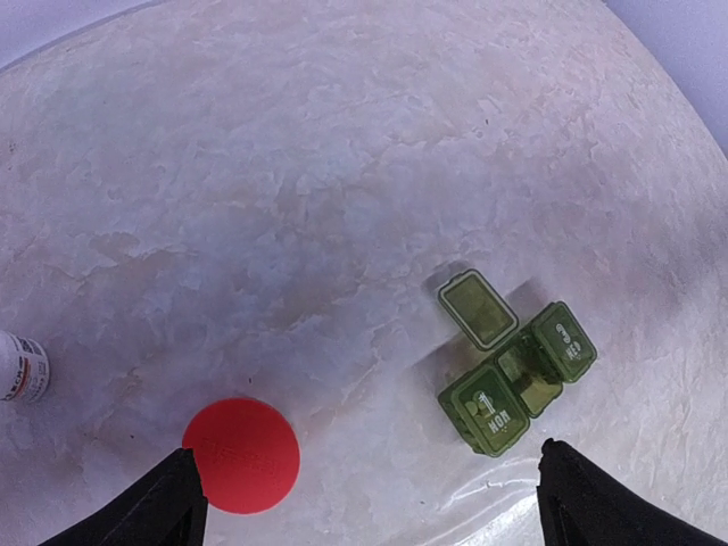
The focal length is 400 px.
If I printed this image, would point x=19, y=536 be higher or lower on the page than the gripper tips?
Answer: lower
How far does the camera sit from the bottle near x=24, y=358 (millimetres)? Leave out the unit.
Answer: 132
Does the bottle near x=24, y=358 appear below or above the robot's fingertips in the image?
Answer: above
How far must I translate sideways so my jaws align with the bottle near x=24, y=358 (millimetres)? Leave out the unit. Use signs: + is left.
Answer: 154
